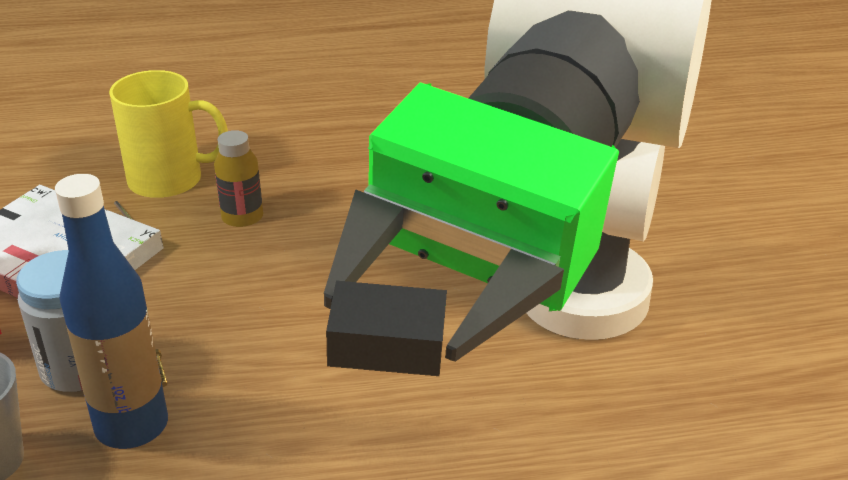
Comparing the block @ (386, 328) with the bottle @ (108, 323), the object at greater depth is the bottle.
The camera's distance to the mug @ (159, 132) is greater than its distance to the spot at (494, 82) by 62.1 cm.
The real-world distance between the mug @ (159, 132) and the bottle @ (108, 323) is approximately 36.6 cm.
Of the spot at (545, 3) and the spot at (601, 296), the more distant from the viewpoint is the spot at (601, 296).
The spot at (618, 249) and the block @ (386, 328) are 57.1 cm apart.
